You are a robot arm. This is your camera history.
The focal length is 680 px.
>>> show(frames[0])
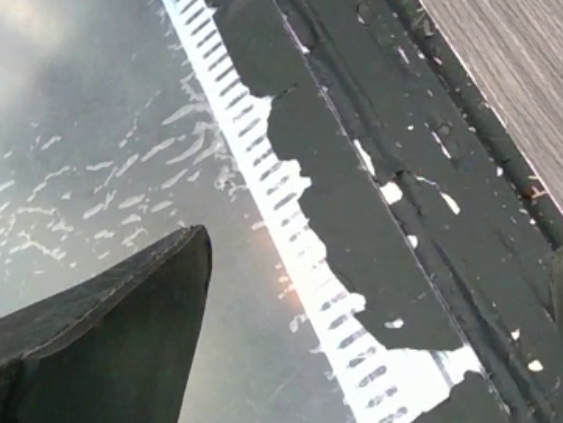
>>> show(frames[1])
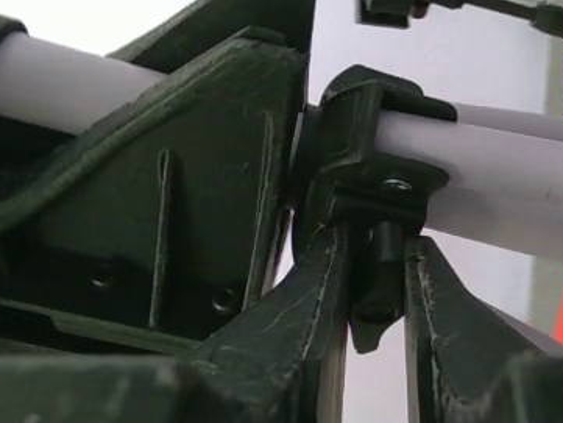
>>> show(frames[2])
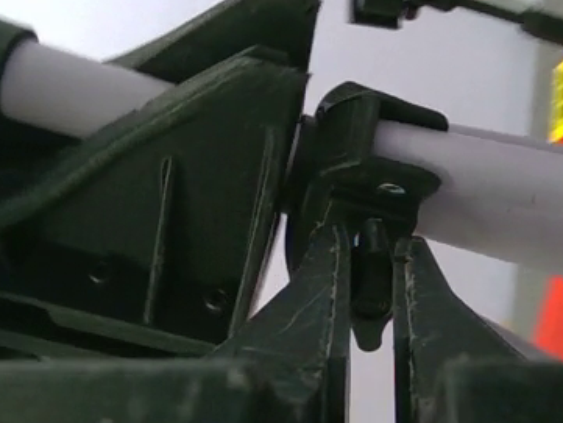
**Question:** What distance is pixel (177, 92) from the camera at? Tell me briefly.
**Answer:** I'd say 146 mm.

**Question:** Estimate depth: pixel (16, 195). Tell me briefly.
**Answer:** The camera is 165 mm from pixel (16, 195).

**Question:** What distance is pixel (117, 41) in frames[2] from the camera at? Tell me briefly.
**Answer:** Depth: 864 mm.

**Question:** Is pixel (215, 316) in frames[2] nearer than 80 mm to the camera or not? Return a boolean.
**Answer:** False

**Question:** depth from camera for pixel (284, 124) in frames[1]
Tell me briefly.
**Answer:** The camera is 131 mm from pixel (284, 124) in frames[1].

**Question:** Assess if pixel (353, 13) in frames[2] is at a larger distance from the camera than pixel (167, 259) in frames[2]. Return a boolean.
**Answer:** True

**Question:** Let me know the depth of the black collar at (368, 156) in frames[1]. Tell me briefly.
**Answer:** That's 131 mm.

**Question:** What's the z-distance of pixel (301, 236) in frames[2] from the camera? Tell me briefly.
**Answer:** 155 mm.

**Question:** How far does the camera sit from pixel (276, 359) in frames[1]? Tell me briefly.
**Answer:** 83 mm or so.

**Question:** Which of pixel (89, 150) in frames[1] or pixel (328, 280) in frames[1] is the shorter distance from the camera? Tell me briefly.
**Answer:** Pixel (328, 280) in frames[1] is closer to the camera.

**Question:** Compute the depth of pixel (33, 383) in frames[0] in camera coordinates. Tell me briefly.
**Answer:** Around 84 mm.

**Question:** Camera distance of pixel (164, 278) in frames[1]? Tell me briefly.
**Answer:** I'd say 160 mm.

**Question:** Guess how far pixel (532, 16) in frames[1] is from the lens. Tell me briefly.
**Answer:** I'd say 505 mm.

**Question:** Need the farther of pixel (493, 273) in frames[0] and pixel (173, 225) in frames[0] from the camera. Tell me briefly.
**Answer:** That would be pixel (173, 225) in frames[0].

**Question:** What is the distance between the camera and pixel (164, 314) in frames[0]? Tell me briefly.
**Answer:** The depth is 129 mm.

